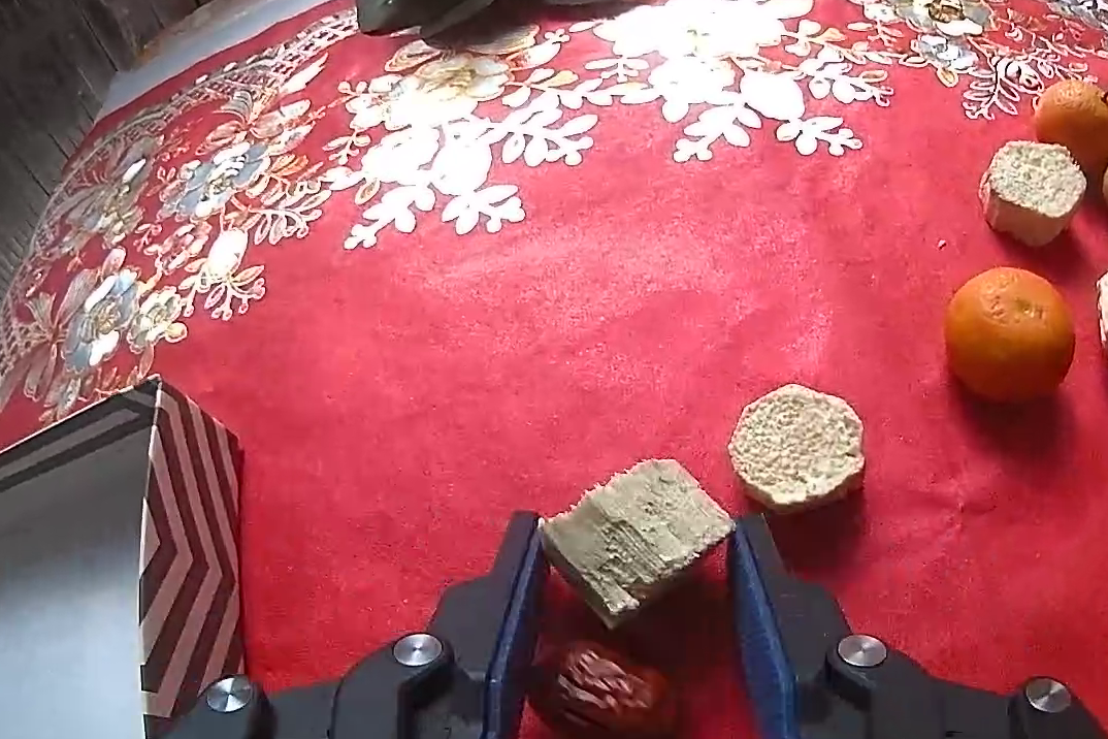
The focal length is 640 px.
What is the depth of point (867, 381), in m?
0.143
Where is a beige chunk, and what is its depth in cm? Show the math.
Position in the image: (633, 535)
Edge pixels: (569, 582), (701, 487)
Size in the image = √((701 - 569)² + (582 - 487)²) = 163 px
Physical size ≈ 2.8 cm
Depth = focal length · physical size / size in the image = 640 · 2.8 / 163 = 11.0 cm
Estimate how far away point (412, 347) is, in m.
0.163
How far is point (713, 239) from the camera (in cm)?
16.8
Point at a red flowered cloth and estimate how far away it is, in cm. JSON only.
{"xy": [467, 283], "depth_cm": 17.1}
